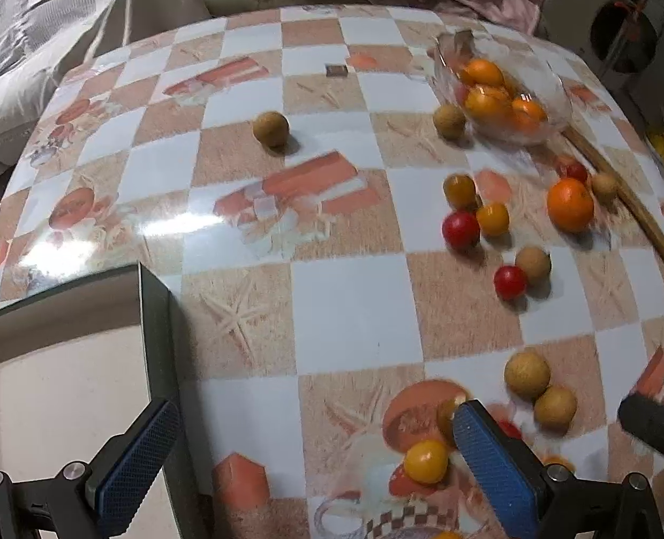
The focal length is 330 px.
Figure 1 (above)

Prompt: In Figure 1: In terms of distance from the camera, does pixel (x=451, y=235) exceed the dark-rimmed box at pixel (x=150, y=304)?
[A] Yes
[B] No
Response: A

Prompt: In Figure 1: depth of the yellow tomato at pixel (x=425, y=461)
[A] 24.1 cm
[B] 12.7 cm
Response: B

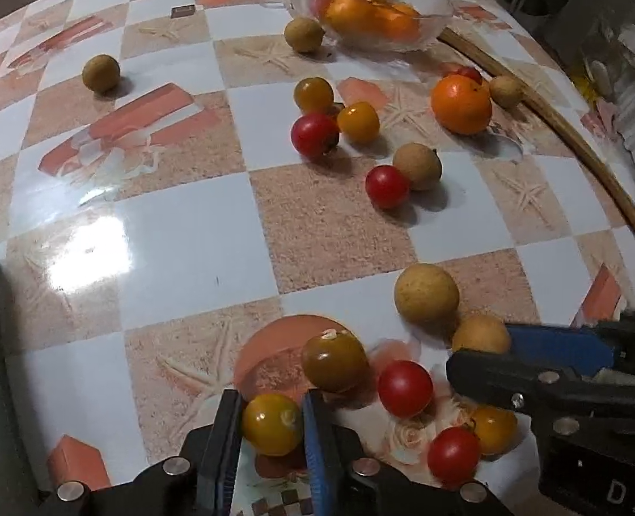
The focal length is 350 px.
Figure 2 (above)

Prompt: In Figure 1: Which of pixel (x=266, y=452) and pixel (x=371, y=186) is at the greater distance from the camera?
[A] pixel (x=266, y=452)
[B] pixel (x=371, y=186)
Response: B

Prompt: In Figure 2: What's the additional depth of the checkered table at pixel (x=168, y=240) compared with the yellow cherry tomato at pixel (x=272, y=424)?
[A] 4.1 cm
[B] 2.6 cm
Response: A

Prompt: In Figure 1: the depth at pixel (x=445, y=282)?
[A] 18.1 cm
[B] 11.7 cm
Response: A

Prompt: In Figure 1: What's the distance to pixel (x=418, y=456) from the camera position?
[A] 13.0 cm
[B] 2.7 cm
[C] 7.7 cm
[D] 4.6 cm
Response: A

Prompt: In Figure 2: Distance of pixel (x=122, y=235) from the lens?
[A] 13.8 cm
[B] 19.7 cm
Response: A

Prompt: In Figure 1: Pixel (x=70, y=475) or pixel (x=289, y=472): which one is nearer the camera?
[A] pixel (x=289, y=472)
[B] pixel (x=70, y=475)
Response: B

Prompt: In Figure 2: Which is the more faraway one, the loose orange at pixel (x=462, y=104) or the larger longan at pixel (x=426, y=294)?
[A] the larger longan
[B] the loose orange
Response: B

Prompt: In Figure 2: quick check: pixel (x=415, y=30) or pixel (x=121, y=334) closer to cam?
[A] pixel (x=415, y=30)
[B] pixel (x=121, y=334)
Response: B

